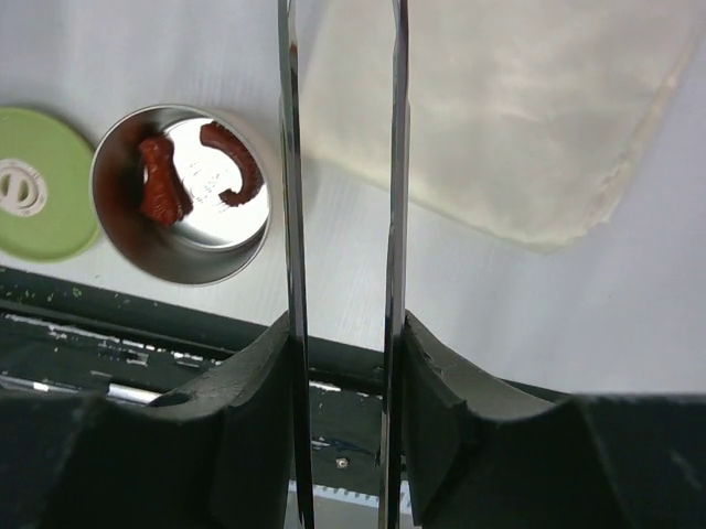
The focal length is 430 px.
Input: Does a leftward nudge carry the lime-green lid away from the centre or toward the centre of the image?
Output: away from the centre
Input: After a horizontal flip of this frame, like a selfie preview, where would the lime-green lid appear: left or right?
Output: right
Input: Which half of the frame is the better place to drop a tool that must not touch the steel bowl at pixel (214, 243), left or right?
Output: right
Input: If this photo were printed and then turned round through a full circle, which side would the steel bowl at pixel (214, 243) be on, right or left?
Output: left
